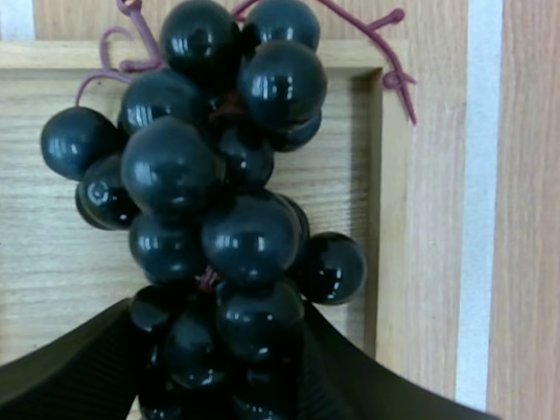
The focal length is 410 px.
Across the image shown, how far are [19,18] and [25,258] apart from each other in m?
0.084

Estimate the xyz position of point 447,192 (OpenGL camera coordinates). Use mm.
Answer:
(60, 6, -148)

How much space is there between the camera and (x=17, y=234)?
0.137 m

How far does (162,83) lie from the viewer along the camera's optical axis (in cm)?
9.0

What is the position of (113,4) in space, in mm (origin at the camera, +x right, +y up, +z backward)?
(-58, 71, -136)

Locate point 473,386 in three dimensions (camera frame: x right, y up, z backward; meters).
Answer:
(0.074, -0.067, -0.158)

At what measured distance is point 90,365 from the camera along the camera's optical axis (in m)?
0.082

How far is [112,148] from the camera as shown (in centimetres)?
10.5

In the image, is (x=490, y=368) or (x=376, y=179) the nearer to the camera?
(x=376, y=179)

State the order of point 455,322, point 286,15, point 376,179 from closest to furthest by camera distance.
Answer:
point 286,15 < point 376,179 < point 455,322

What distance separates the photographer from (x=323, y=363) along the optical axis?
2.91 inches

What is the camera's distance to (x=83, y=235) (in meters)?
0.138

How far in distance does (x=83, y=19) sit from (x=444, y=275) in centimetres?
15.9

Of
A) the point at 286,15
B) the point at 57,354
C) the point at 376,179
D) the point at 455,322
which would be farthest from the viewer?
the point at 455,322

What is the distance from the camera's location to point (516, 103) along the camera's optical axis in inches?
5.70

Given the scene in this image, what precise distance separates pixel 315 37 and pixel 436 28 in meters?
0.062

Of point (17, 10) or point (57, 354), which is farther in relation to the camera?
point (17, 10)

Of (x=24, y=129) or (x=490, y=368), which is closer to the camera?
(x=24, y=129)

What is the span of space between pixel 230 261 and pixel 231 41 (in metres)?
0.052

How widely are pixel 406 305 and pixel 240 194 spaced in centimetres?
9.6

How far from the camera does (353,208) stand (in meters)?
0.140

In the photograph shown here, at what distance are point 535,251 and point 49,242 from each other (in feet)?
0.574

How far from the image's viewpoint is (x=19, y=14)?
5.32 inches
